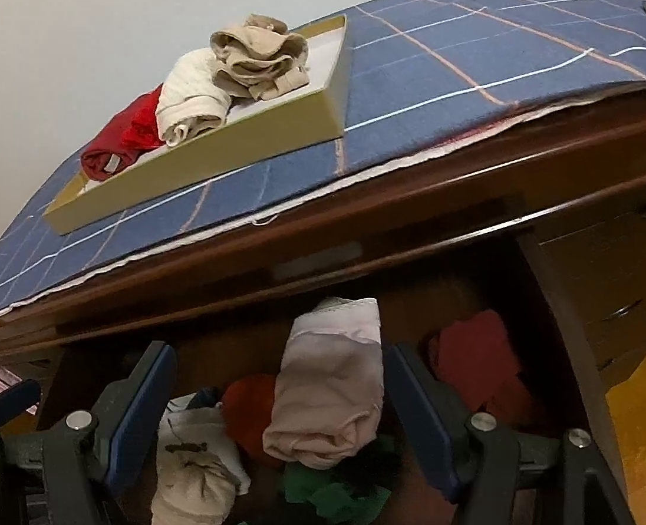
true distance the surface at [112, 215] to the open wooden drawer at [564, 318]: 32.1 centimetres
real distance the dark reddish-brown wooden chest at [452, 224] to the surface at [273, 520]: 18.9 centimetres
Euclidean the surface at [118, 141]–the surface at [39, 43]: 55.4 centimetres
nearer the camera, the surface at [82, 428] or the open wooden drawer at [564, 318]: the surface at [82, 428]
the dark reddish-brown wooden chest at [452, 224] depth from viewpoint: 16.6 centimetres
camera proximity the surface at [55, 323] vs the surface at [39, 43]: the surface at [55, 323]
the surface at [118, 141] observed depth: 33.1 centimetres
